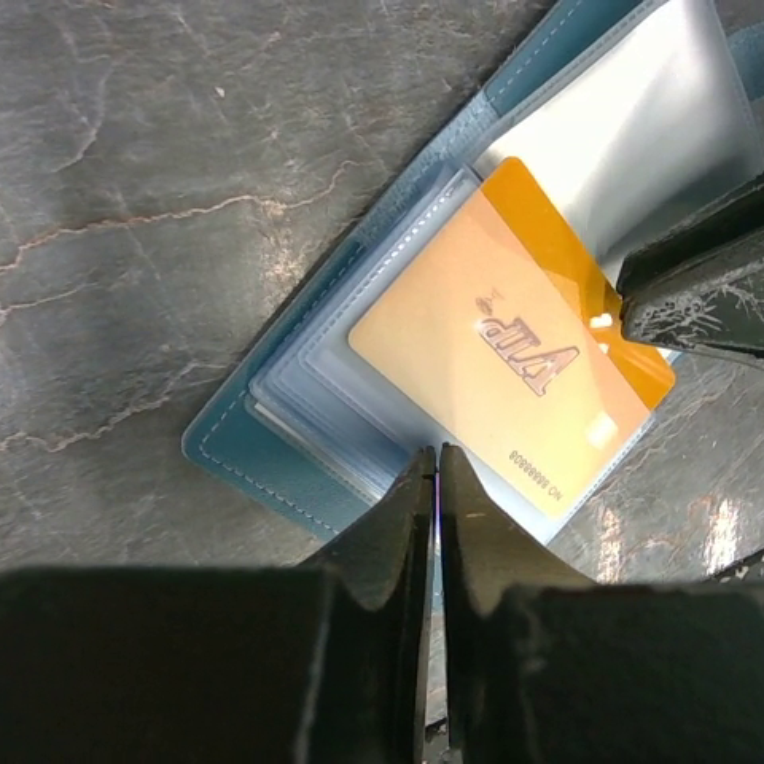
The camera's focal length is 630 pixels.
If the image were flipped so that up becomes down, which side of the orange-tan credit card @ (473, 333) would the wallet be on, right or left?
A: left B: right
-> B
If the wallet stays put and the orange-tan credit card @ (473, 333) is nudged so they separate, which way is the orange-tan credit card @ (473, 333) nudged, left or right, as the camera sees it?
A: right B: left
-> B
